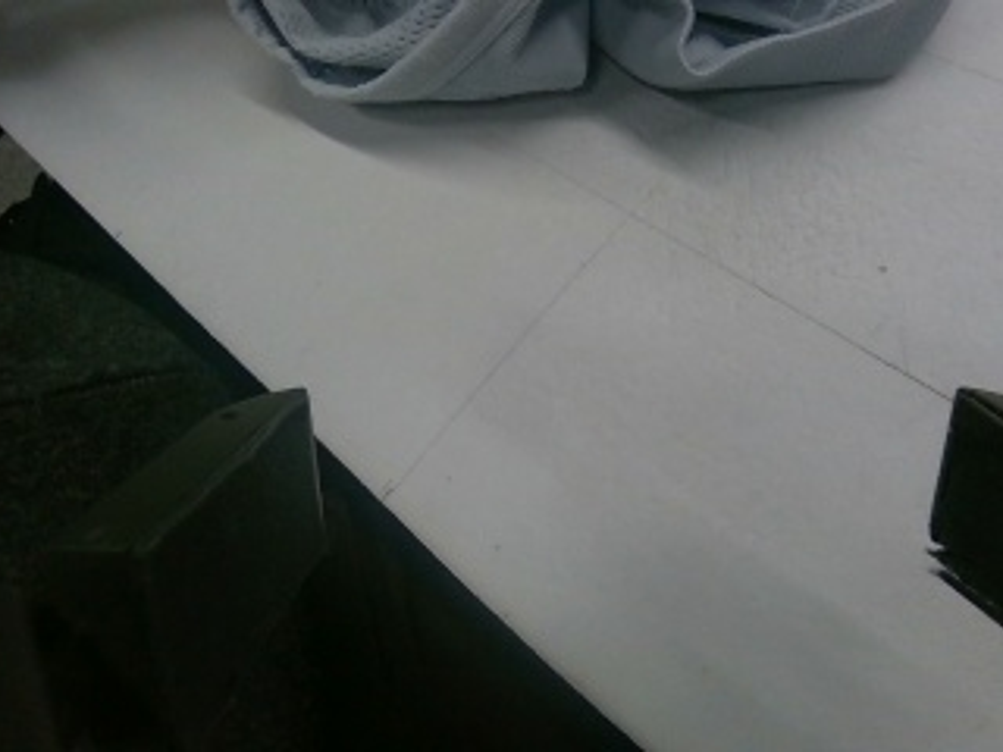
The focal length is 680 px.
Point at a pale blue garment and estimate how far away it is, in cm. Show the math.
Location: (371, 51)
Edge pixels: (274, 51), (910, 51)
Span in pixels = 910 - 274 = 636 px
Physical span ≈ 20.8 cm
Depth = focal length · physical span / span in pixels = 680 · 20.8 / 636 = 22.2 cm
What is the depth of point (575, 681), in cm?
16.0
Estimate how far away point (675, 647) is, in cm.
15.7
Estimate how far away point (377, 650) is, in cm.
17.4
